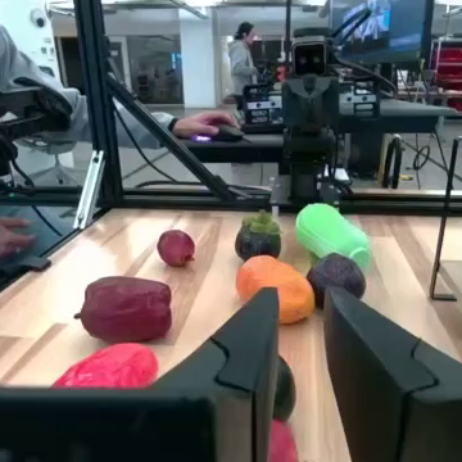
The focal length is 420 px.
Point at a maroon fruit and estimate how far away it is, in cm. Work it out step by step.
Pixel: (123, 315)
Edge pixels: (82, 309), (170, 309)
Size in pixels = 170 − 82 = 88 px
Real size ≈ 7.6 cm
Distance from the camera = focal length × real size / size in pixels = 420 × 7.6 / 88 = 36.3 cm
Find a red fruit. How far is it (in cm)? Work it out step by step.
Pixel: (175, 245)
Edge pixels: (157, 248), (194, 248)
Size in pixels = 194 − 157 = 37 px
Real size ≈ 4.8 cm
Distance from the camera = focal length × real size / size in pixels = 420 × 4.8 / 37 = 54.5 cm
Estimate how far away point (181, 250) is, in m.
0.534
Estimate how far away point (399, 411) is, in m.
0.061
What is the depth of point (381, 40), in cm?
108.5
